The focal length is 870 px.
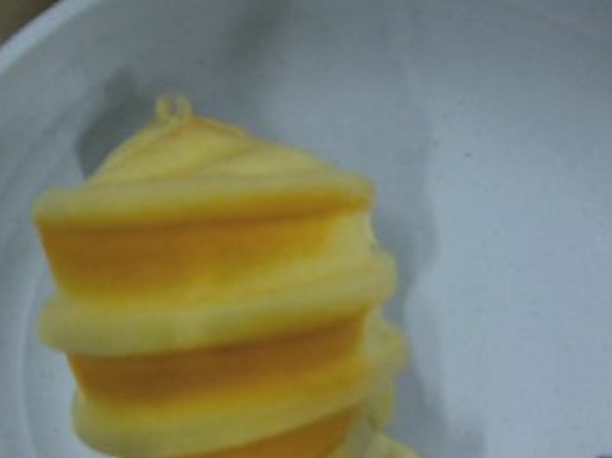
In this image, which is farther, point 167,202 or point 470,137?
point 470,137

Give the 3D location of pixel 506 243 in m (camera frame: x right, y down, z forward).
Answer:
(0.040, 0.003, 0.175)

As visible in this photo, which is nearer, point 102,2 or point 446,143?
point 102,2

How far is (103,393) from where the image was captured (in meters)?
0.134

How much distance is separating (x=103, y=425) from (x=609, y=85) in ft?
0.351

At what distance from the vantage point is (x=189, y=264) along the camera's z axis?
127mm

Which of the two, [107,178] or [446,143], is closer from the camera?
[107,178]

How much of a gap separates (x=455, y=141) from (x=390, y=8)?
0.098ft

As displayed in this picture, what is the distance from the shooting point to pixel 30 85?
0.144 m

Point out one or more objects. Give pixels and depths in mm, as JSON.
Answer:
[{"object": "bread", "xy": [227, 341], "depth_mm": 128}, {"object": "plate", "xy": [564, 191], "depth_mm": 171}]

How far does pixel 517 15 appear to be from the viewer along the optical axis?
0.500 feet

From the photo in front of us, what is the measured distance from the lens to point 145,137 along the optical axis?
0.147 m

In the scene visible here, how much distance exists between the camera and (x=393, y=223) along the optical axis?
17.3 cm

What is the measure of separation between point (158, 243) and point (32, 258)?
5.2cm

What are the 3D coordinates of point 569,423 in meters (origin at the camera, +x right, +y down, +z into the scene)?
(0.056, 0.041, 0.189)

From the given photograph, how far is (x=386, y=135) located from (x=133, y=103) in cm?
4.8

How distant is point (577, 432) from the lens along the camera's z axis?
190 millimetres

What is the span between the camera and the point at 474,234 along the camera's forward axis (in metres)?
0.174
